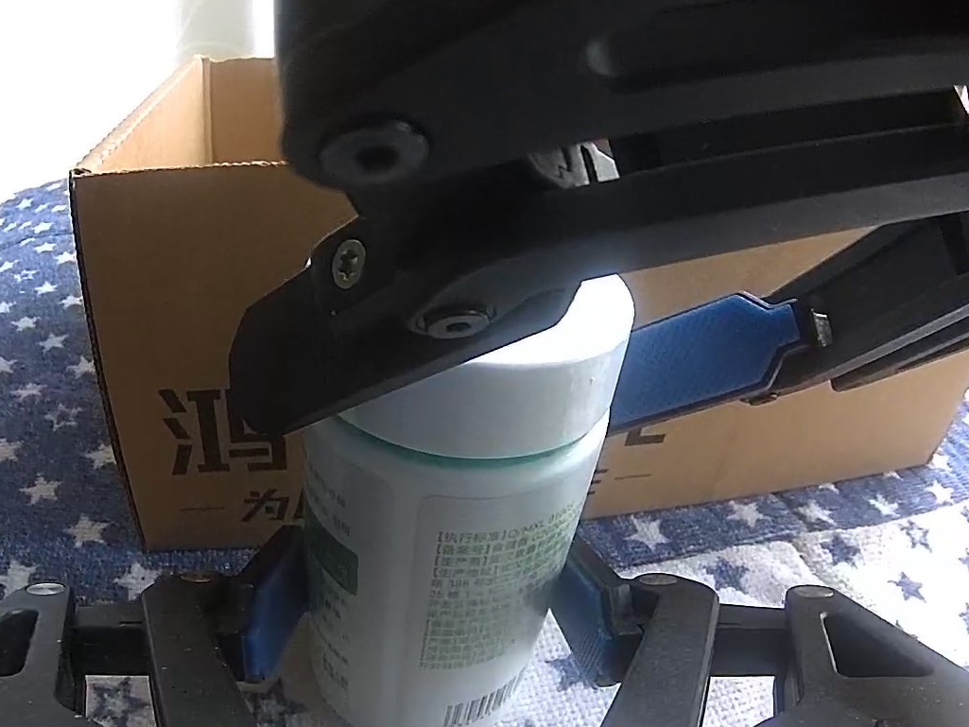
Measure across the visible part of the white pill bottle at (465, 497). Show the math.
Real size ~ 4.5 cm
Edge pixels: (304, 447), (574, 531)
Apparent size = sqrt((574 - 304)**2 + (531 - 447)**2) = 283 px
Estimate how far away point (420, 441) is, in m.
0.095
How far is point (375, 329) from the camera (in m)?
0.080
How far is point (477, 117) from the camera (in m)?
0.054
